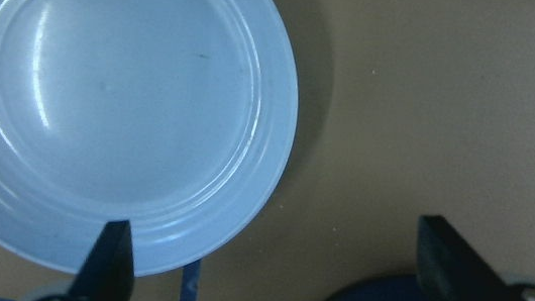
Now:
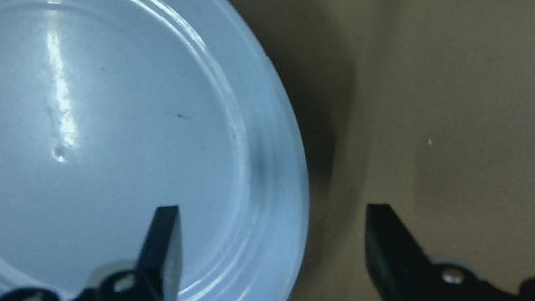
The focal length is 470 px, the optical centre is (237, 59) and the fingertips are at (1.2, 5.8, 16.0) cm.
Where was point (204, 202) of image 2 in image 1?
[215, 121]
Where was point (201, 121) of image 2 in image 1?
[217, 59]
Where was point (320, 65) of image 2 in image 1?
[302, 19]
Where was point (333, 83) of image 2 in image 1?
[310, 32]
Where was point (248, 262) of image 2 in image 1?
[247, 165]
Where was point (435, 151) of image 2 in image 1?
[377, 78]
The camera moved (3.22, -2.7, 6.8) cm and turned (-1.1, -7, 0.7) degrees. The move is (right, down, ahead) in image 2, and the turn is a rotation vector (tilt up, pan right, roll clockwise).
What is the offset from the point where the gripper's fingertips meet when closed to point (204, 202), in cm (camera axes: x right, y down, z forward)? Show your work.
Match in image 1: (215, 121)
Lens distortion: small
Without the rotation = (215, 121) rotated by (1.1, 7, -0.7) degrees = (273, 112)
Disparity in y = 112 − 202 = -90 px
Pixels from centre = 112 − 59 = 53 px
Depth = (focal length × move down − pixels from centre × move ahead) ÷ disparity = (470 × (-2.7) − 53 × 6.8) ÷ (-90) = (-1269 − 360.4) ÷ (-90) = -1629.4 ÷ (-90) = 18.1 cm
Right of the camera = (x − centre x) × depth ÷ focal length = (204 − 237) × 18.1 ÷ 470 = -1.3 cm
Down from the camera = (y − centre y) × depth ÷ focal length = (202 − 59) × 18.1 ÷ 470 = 5.5 cm
From the fingertips = (right, down, depth) − fingertips = (-1.3, 5.5, 18.1) − (1.2, 5.8, 16.0) = (-2.5, -0.3, 2.1) cm
Between the fingers? no
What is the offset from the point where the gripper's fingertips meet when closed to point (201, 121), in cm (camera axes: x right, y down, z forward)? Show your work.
Match in image 1: (217, 59)
Lens distortion: small
Without the rotation = (217, 59) rotated by (1.1, 7, -0.7) degrees = (274, 50)
Disparity in x = 274 − 201 = 73 px
Pixels from centre = 274 − 237 = 37 px
Depth = (focal length × move right − pixels from centre × move ahead) ÷ disparity = (470 × 3.22 − 37 × 6.8) ÷ 73 = (1513.4 − 251.6) ÷ 73 = 1261.8 ÷ 73 = 17.3 cm
Right of the camera = (x − centre x) × depth ÷ focal length = (201 − 237) × 17.3 ÷ 470 = -1.3 cm
Down from the camera = (y − centre y) × depth ÷ focal length = (121 − 59) × 17.3 ÷ 470 = 2.3 cm
From the fingertips = (right, down, depth) − fingertips = (-1.3, 2.3, 17.3) − (1.2, 5.8, 16.0) = (-2.5, -3.5, 1.3) cm
Between the fingers? no
